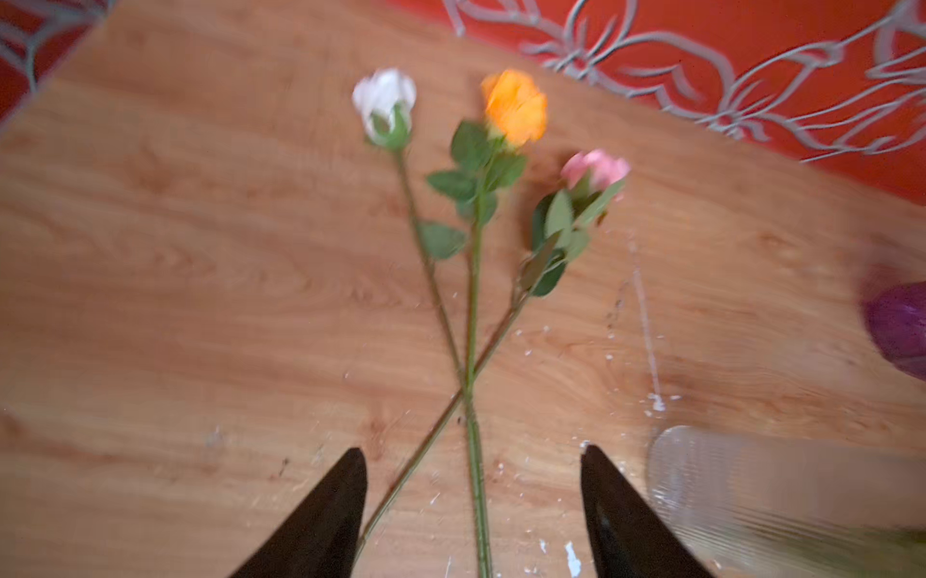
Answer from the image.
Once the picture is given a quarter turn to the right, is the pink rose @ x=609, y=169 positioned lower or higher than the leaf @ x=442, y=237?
Lower.
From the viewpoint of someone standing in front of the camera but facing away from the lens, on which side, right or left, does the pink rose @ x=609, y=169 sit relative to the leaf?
Right.
